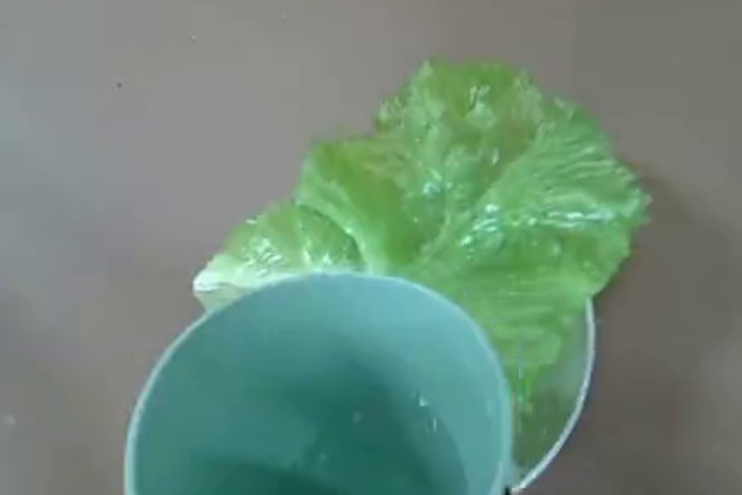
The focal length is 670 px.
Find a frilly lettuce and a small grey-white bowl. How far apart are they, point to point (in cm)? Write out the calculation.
Frilly lettuce: pixel (468, 224), depth ≈ 22.1 cm
Small grey-white bowl: pixel (569, 403), depth ≈ 20.1 cm
Difference in the image plane ≈ 6.2 cm
Depth difference = 22.1 - 20.1 = 2.0 cm
Distance = √(difference in the image plane² + depth difference²) = √(6.2² + 2.0²) = 6.5 cm
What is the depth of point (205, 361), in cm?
13.8
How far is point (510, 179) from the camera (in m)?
0.208
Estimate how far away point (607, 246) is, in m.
0.198
